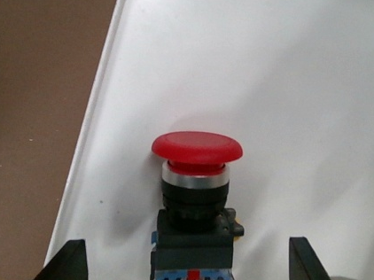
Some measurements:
From fingertips to the red-capped button at x=193, y=229, what's the distance? Roughly is fine.
Answer:
~1 inch
